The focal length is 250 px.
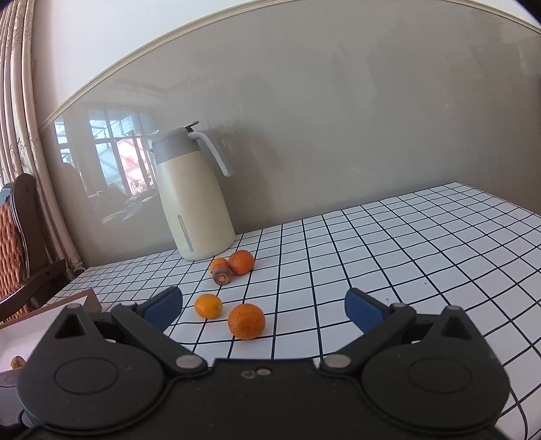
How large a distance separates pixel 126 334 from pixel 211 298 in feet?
0.803

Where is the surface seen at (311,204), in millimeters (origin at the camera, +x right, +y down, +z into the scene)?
(110, -59, 595)

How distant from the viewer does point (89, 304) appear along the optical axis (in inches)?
13.86

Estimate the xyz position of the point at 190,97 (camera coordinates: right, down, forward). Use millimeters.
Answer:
(-183, -323, 540)

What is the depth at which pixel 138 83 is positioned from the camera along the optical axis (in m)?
0.534

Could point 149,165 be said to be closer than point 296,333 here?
No

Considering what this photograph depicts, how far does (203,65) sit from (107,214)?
0.512m

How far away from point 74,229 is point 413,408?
96.6 cm

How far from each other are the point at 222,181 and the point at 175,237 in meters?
0.180

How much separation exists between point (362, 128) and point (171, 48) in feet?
1.721

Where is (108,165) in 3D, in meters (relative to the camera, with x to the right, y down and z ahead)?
(-0.456, -0.188, 0.617)

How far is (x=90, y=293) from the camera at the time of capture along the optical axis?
0.376m

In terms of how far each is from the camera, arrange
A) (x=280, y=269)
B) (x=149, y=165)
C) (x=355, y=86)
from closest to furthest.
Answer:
(x=280, y=269) → (x=355, y=86) → (x=149, y=165)

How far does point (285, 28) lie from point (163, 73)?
32.6 centimetres

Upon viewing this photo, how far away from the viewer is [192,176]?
0.475 m

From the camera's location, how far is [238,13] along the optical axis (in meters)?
0.456

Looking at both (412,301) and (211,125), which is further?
(211,125)

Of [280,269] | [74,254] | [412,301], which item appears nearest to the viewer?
[412,301]

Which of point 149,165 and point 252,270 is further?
point 149,165

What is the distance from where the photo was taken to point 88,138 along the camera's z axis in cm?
59.6

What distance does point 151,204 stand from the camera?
0.640 meters

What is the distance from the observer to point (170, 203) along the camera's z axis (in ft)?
1.594

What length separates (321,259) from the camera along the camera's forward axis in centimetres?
38.3
